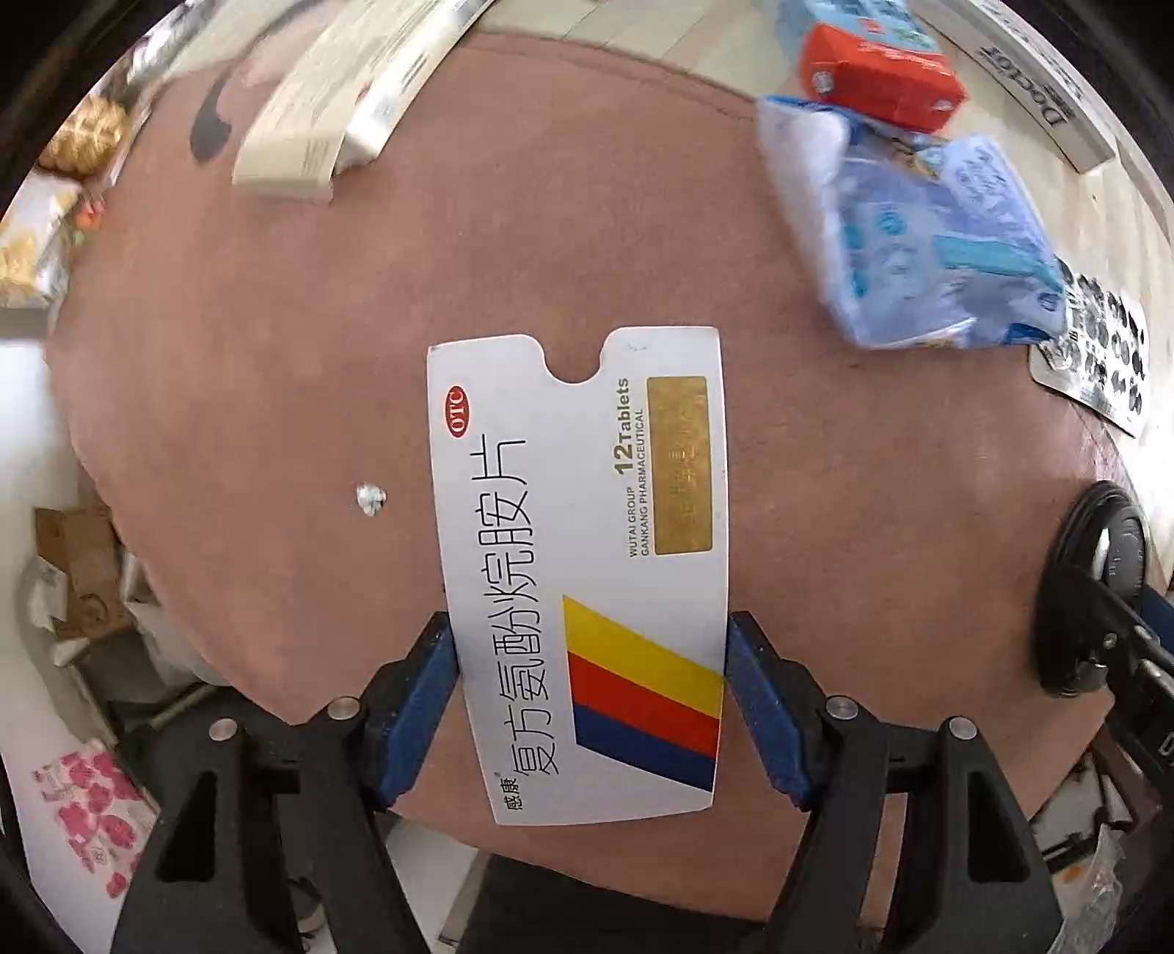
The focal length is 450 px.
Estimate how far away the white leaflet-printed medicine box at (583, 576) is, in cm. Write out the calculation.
True size ≈ 7.4 cm
Endpoints: (444, 585), (727, 567)
Size in the image = √((727 − 444)² + (585 − 567)²) = 284 px
Distance from the camera = focal length × true size / size in the image = 450 × 7.4 / 284 = 11.7 cm
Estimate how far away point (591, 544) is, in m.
0.112
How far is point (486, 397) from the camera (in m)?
0.105
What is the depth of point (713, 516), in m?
0.111
